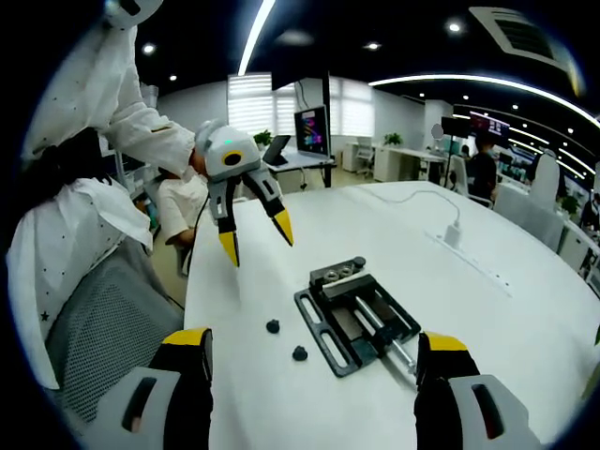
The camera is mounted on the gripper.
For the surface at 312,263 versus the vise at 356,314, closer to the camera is the vise at 356,314.
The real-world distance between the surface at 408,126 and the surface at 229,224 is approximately 6096 millimeters.
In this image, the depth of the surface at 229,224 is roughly 261 millimeters.
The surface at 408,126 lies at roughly 4517 millimeters from the camera.
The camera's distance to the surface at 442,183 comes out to 3182 millimeters.
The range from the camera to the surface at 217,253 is 412 millimeters.
